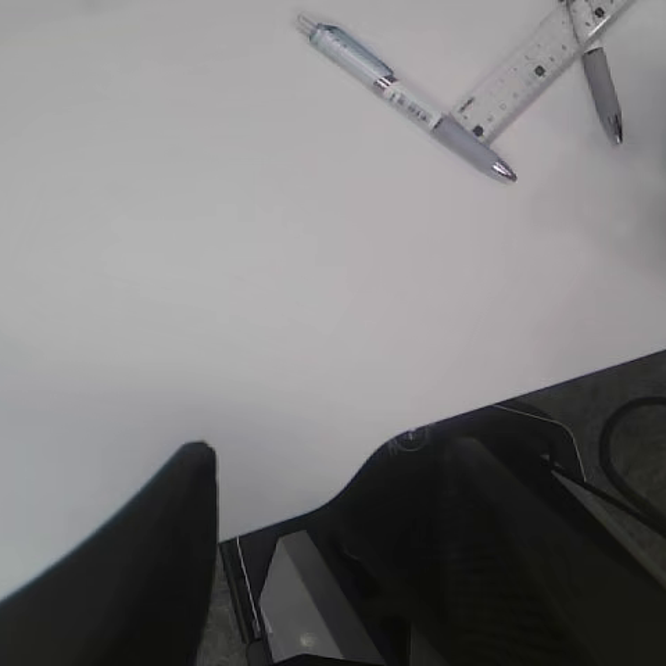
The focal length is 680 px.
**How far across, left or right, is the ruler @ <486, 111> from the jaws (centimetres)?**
right 9.1 centimetres

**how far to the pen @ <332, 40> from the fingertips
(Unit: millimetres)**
306 millimetres

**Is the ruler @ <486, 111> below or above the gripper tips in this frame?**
above

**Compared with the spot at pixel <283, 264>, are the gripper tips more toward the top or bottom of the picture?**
bottom

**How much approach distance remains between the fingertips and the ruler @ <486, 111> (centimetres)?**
30.5 centimetres

